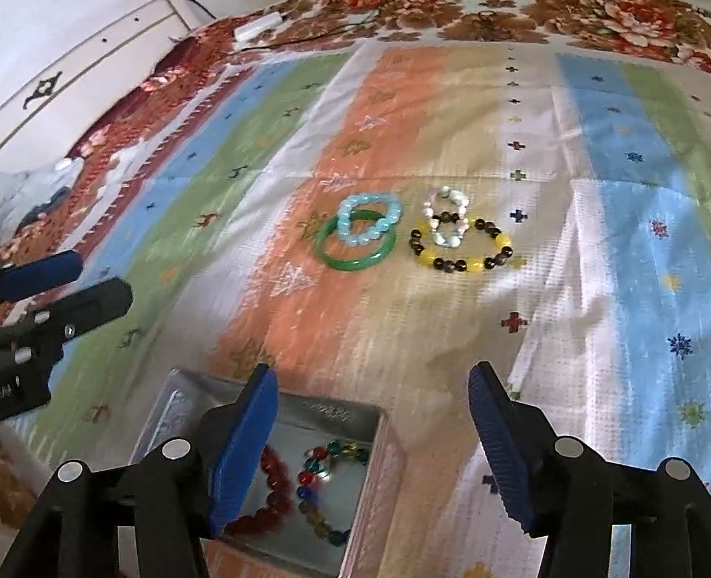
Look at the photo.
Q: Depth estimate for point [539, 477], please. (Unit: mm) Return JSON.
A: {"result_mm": 63}
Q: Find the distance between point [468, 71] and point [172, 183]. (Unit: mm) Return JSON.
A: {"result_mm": 478}
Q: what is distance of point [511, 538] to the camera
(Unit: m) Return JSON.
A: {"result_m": 0.170}
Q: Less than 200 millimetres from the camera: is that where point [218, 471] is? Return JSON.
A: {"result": true}
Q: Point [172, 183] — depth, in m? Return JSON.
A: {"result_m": 0.501}
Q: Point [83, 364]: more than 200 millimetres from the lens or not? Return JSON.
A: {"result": true}
